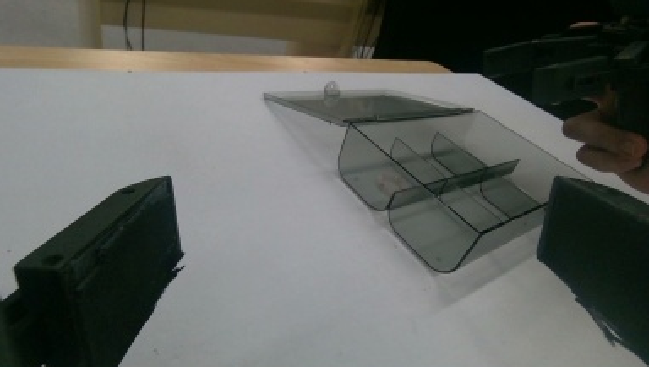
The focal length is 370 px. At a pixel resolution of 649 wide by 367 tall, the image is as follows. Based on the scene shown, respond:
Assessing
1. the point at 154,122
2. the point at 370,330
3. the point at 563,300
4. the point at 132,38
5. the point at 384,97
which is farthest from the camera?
the point at 132,38

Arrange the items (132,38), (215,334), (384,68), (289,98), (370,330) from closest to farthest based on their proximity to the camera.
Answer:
(215,334), (370,330), (289,98), (384,68), (132,38)

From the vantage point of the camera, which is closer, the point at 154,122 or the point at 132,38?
the point at 154,122

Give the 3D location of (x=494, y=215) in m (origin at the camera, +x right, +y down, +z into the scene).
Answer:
(0.142, 0.027, 0.307)

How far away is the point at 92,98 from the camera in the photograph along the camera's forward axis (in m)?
0.286

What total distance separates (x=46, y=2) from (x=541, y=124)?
2.537 metres

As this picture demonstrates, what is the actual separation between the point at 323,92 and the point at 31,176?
0.960ft

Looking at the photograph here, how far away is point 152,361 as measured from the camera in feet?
0.485

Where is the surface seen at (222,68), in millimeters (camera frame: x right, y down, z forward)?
(-126, -142, 451)

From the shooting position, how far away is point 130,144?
0.254 m

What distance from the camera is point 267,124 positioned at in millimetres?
330

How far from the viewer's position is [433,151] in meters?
0.363

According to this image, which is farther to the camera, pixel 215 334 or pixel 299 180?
pixel 299 180

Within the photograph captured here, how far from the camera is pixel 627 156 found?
283 mm

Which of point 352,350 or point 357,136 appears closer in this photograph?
point 352,350

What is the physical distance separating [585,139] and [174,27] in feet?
4.800

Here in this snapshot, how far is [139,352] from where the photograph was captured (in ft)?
0.488

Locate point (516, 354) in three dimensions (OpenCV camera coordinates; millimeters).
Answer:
(105, 93, 200)

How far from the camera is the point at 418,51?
4.700 feet

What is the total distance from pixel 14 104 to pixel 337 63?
43.2 cm

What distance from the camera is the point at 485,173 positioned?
1.055ft

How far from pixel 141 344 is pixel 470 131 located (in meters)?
0.349

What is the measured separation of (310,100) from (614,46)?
25.7 centimetres
